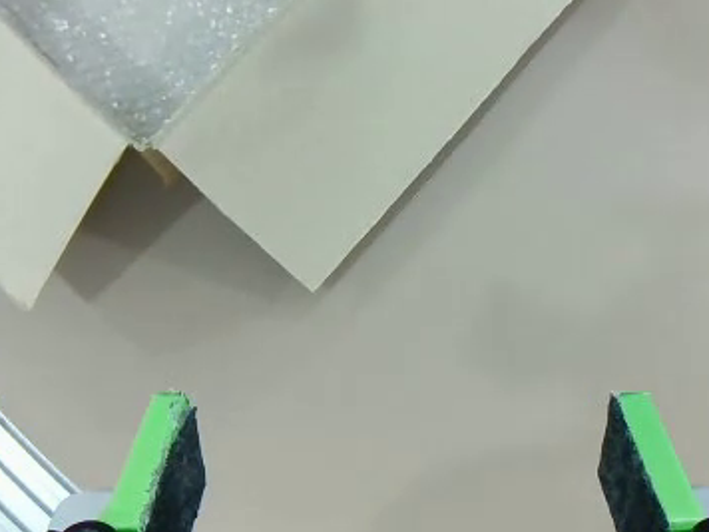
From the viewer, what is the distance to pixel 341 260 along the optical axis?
1.321 feet

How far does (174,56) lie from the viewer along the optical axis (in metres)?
0.44

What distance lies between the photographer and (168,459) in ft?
0.40

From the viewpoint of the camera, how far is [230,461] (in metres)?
0.43

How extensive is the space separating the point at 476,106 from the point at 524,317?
136 mm

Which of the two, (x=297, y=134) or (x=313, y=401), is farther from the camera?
(x=313, y=401)

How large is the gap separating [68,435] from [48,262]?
0.12 meters

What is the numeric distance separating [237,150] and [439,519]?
25.3 centimetres

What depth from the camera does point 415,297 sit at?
1.452ft

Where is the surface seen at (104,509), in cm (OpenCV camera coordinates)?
(-4.0, 3.8, 10.6)

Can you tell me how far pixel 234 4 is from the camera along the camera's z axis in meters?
0.44

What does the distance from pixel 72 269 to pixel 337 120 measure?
0.19 m

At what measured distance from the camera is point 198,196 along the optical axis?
439 mm

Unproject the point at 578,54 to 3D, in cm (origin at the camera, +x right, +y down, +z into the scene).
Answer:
(15.2, -14.5, 46.4)

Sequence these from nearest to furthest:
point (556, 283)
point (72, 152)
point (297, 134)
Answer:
point (72, 152)
point (297, 134)
point (556, 283)

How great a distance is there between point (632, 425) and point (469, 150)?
1.142 ft

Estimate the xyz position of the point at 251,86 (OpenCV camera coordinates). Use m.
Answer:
(-0.052, -0.088, 0.348)

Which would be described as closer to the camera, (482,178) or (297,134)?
(297,134)

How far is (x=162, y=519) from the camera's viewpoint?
0.11 m

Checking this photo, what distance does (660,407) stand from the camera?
447 millimetres

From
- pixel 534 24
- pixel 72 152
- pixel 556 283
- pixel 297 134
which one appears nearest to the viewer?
pixel 72 152

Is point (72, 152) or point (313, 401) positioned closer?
point (72, 152)

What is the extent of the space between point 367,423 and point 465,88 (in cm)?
20.8
